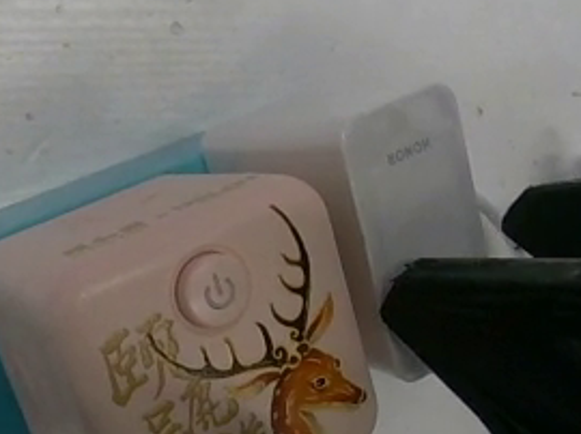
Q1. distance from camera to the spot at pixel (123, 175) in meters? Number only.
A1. 0.210

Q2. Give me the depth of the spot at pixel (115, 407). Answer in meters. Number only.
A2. 0.131

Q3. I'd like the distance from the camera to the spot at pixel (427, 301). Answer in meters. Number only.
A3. 0.150

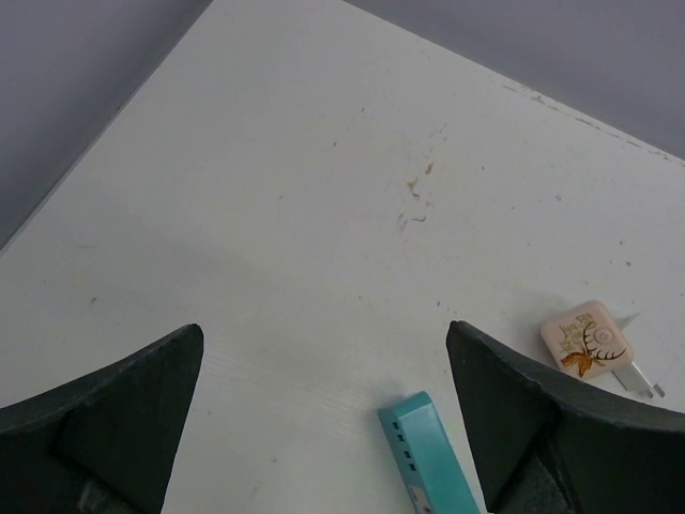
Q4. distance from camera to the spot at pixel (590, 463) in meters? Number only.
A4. 0.065

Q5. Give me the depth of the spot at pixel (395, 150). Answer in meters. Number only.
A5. 0.462

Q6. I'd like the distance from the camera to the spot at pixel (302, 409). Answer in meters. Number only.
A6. 0.337

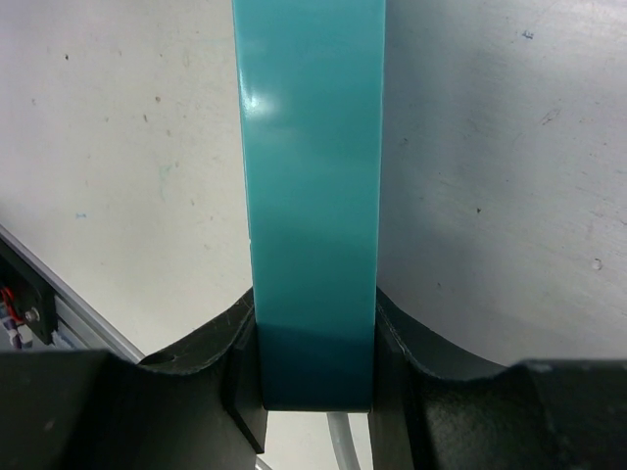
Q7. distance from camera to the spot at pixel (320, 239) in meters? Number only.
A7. 0.099

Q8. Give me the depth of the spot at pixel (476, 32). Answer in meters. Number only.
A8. 0.103

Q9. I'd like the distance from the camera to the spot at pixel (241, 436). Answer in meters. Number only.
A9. 0.085

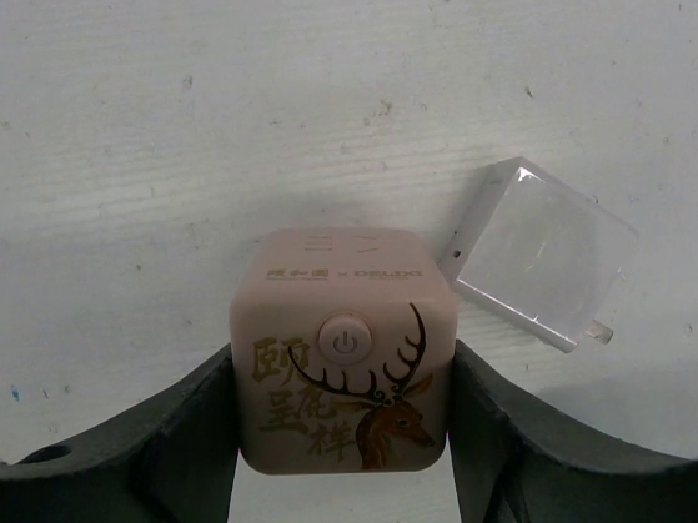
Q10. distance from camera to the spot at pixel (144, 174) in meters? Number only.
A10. 0.186

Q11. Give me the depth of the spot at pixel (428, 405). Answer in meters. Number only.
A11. 0.095

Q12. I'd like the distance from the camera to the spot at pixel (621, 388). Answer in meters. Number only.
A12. 0.209

